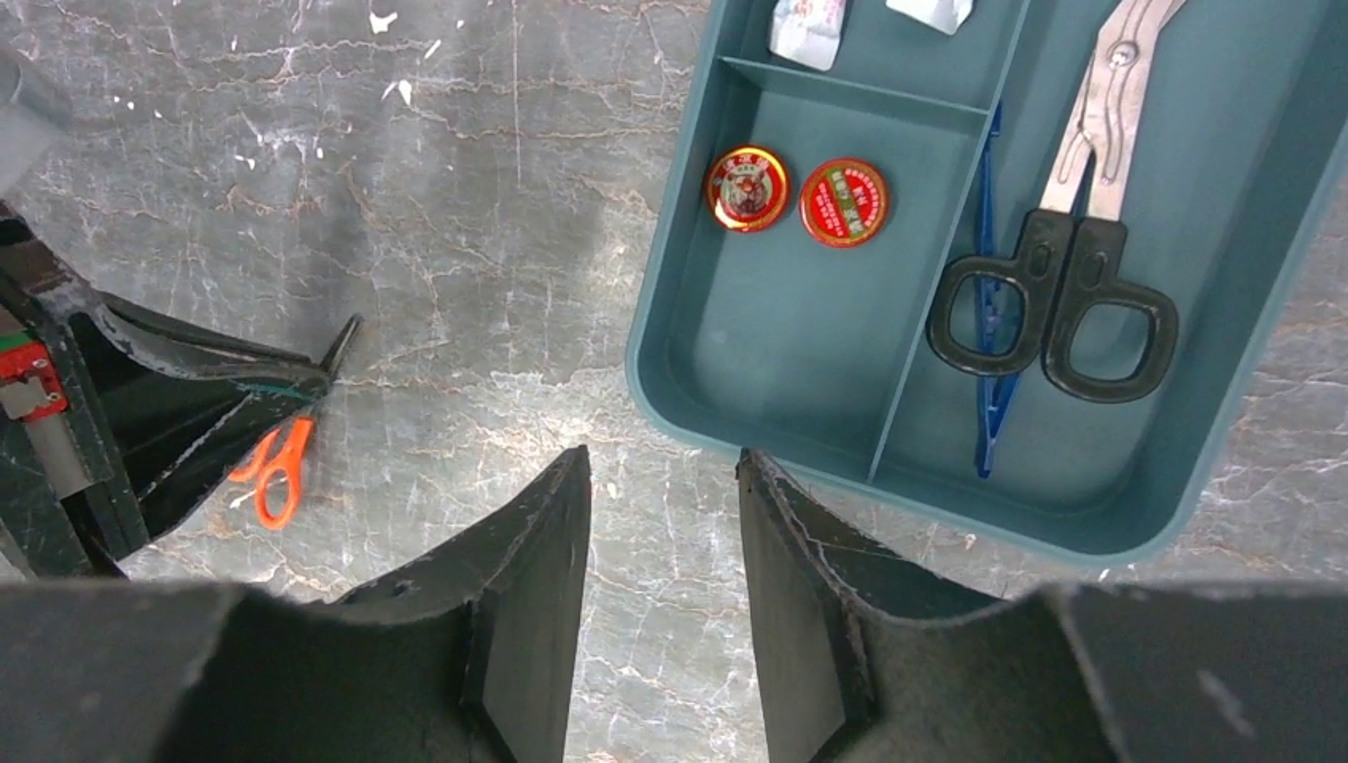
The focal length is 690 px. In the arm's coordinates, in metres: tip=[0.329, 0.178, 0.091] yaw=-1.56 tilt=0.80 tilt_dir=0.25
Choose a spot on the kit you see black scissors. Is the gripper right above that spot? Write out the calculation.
Kit you see black scissors: at (1059, 271)
Where the gripper would land: (718, 412)
Offset right in the picture ≈ 0.093 m
Offset up in the picture ≈ 0.043 m
Picture right, in the arm's axes = (cos(yaw), sin(yaw)) = (cos(-1.56), sin(-1.56)) = (0.011, -1.000)
Picture up, in the arm's axes = (-sin(yaw), cos(yaw)) = (1.000, 0.011)
Move = offset right * picture right + offset up * picture up = 0.093 * (0.011, -1.000) + 0.043 * (1.000, 0.011) = (0.044, -0.093) m
Goal = tip + move = (0.329, 0.178) + (0.044, -0.093) = (0.373, 0.085) m
Distance to move = sqrt(0.044^2 + (-0.093)^2) = 0.103 m
Lined up (within 0.02 m)? 0.103 >= 0.02, so no
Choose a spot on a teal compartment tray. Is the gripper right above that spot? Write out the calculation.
Teal compartment tray: at (784, 364)
Where the gripper would land: (718, 412)
Offset right in the picture ≈ 0.019 m
Offset up in the picture ≈ 0.015 m
Picture right, in the arm's axes = (cos(yaw), sin(yaw)) = (cos(-1.56), sin(-1.56)) = (0.011, -1.000)
Picture up, in the arm's axes = (-sin(yaw), cos(yaw)) = (1.000, 0.011)
Move = offset right * picture right + offset up * picture up = 0.019 * (0.011, -1.000) + 0.015 * (1.000, 0.011) = (0.015, -0.019) m
Goal = tip + move = (0.329, 0.178) + (0.015, -0.019) = (0.344, 0.159) m
Distance to move = sqrt(0.015^2 + (-0.019)^2) = 0.024 m
Lined up (within 0.02 m)? 0.024 >= 0.02, so no
